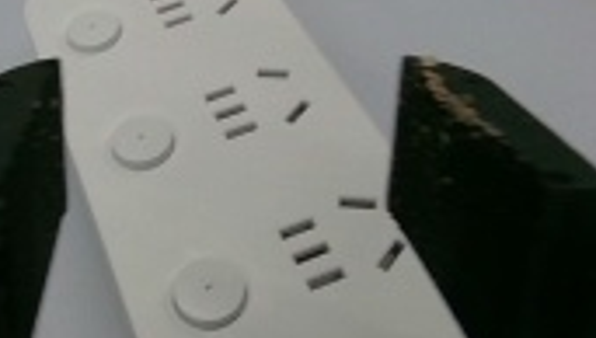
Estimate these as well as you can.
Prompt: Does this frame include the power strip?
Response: yes

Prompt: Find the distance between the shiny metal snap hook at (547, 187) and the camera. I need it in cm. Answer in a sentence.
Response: The camera can't see the shiny metal snap hook from here.

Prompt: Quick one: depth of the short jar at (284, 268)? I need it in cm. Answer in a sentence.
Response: I can't see the short jar here.

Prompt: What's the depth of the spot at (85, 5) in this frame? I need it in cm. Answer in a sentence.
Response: It's roughly 19.8 cm from the lens.

